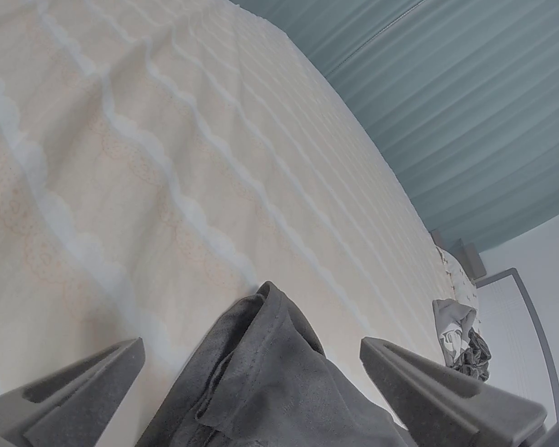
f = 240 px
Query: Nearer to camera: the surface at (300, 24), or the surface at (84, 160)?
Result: The surface at (84, 160).
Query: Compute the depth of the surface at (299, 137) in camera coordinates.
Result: 36.9 centimeters.
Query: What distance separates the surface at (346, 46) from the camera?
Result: 119.5 centimeters.
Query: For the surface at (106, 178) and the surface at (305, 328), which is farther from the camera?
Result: The surface at (305, 328).
